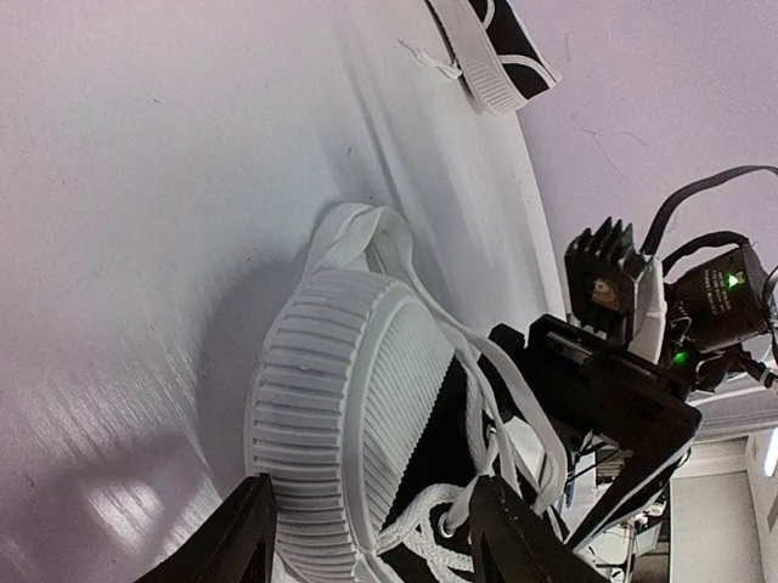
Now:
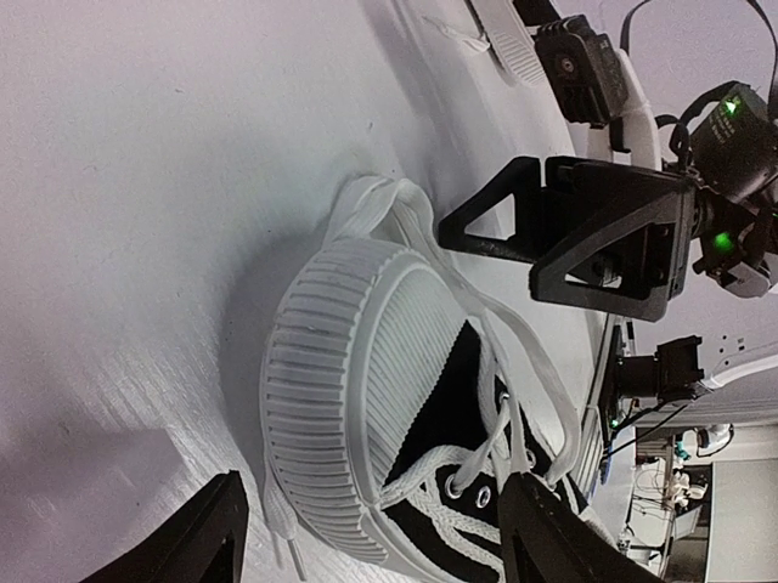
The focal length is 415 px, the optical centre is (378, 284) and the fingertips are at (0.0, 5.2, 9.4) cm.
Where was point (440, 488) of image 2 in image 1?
[434, 528]
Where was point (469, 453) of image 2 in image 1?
[460, 490]
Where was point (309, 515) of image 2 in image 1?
[297, 563]
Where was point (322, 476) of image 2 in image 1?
[315, 525]
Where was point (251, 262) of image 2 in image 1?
[229, 293]
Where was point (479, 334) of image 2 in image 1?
[466, 368]
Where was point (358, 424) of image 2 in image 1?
[355, 469]
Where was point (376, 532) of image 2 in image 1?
[370, 577]
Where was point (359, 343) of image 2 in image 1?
[355, 383]
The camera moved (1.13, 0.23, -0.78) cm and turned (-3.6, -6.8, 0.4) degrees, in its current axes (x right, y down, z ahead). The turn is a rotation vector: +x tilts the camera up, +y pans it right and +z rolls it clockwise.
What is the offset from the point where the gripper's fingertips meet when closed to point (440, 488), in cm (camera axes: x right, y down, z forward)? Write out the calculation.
In image 1: (434, 528)
Lens distortion: large, but it mostly cancels out here
Corrected for the turn = (434, 528) rotated by (3.6, 6.8, -0.4) degrees = (484, 499)
Parallax in x = 484 - 440 = 44 px
Pixels from centre = 484 - 378 = 106 px
Depth = (focal length × move right - pixels from centre × move ahead) / parallax = (415 × 1.13 - 106 × (-0.78)) / 44 = (468.95 - (-82.68)) / 44 = 551.63 / 44 = 12.5 cm
Right of the camera ≈ 2.0 cm
Down from the camera ≈ 6.8 cm
From the fingertips = (right, down, depth) - fingertips = (2.0, 6.8, 12.5) - (0.0, 5.2, 9.4) = (2.0, 1.6, 3.1) cm
Between the fingers? no
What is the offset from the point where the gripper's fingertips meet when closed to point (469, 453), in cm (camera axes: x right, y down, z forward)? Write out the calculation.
In image 1: (460, 490)
Lens distortion: large, but it mostly cancels out here
Corrected for the turn = (460, 490) rotated by (3.6, 6.8, -0.4) degrees = (511, 463)
Parallax in x = 511 - 469 = 42 px
Pixels from centre = 511 - 378 = 133 px
Depth = (focal length × move right - pixels from centre × move ahead) / parallax = (415 × 1.13 - 133 × (-0.78)) / 42 = (468.95 - (-103.74)) / 42 = 572.69 / 42 = 13.6 cm
Right of the camera ≈ 3.2 cm
Down from the camera ≈ 6.0 cm
From the fingertips = (right, down, depth) - fingertips = (3.2, 6.0, 13.6) - (0.0, 5.2, 9.4) = (3.2, 0.8, 4.2) cm
Between the fingers? no
